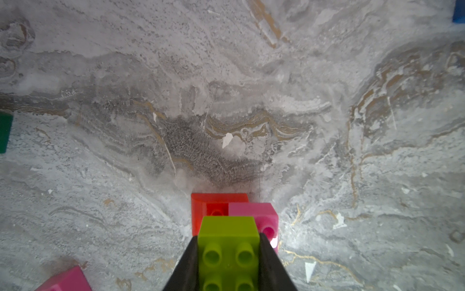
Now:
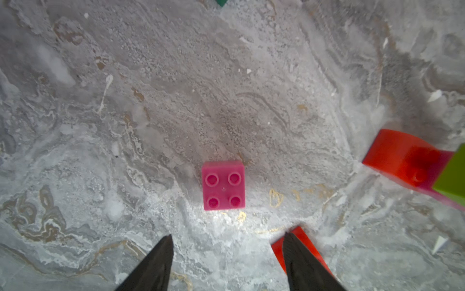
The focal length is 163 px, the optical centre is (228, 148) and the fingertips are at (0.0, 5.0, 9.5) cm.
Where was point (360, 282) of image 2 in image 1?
out of view
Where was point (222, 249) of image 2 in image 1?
out of view
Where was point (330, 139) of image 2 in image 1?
[147, 217]
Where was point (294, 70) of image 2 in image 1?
[87, 174]
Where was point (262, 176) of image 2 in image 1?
[103, 271]
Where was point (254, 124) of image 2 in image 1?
[75, 231]
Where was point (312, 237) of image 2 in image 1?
out of view
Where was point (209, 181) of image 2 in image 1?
out of view
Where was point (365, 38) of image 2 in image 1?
[134, 122]
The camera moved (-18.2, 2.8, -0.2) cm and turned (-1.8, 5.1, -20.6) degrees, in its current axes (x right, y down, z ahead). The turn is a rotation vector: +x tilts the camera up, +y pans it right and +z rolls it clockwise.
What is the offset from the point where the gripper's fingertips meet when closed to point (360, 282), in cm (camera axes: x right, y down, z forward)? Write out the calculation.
Match in image 1: out of view, so can't triangulate
Estimated depth ≈ 15.6 cm
Right of the camera ≈ 12.7 cm
Down from the camera ≈ 12.0 cm
Offset = (right, down, depth) − fingertips = (12.7, 12.0, 15.6) − (0.0, 5.0, 9.5) = (12.7, 7.0, 6.1) cm
Would closing now pinch that exact spot? no
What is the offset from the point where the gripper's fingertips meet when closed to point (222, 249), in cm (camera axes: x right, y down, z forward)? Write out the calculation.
Match in image 1: out of view, so can't triangulate
Estimated depth ≈ 14.5 cm
Right of the camera ≈ -0.5 cm
Down from the camera ≈ 8.3 cm
Offset = (right, down, depth) − fingertips = (-0.5, 8.3, 14.5) − (0.0, 5.0, 9.5) = (-0.5, 3.3, 5.0) cm
Would closing now pinch that exact spot? no
